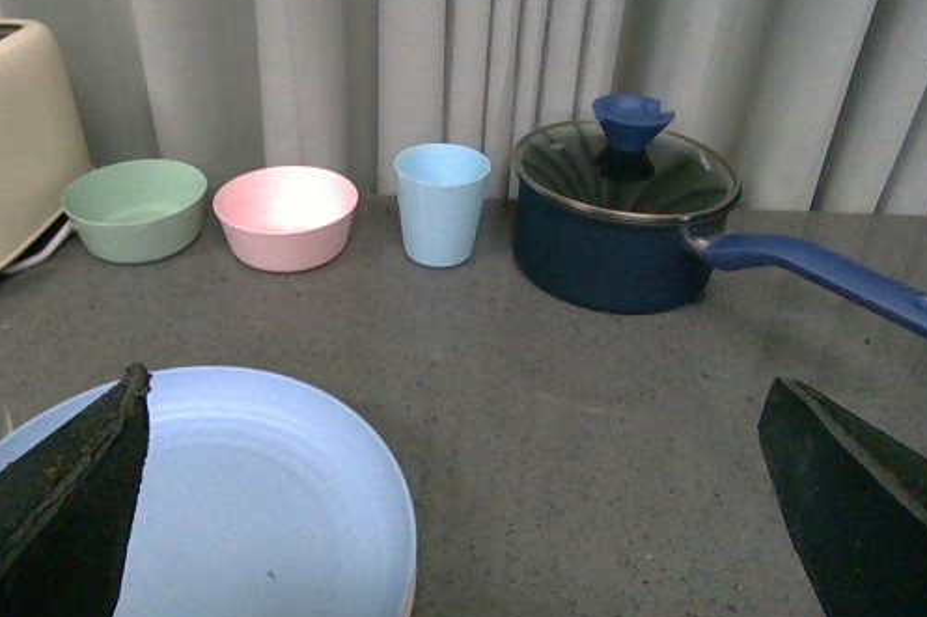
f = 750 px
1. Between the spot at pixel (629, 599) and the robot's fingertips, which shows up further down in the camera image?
the spot at pixel (629, 599)
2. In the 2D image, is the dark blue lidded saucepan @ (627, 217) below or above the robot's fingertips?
above
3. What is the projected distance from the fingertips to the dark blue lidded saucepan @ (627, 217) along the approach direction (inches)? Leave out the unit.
14.1
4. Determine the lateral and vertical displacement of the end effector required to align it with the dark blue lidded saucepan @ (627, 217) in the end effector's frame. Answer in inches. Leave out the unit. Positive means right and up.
[6.0, -6.6]
